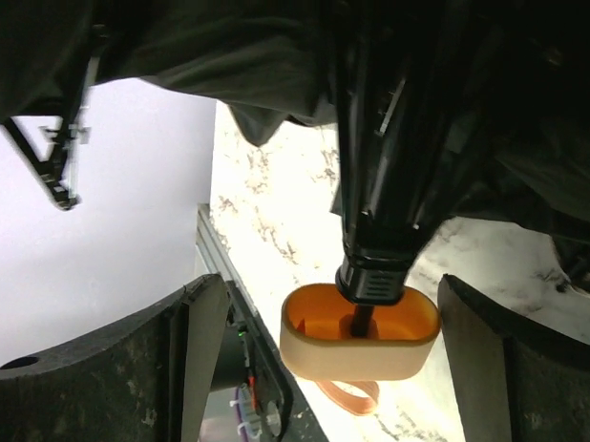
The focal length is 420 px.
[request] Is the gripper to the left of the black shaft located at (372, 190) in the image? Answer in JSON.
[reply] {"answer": true}
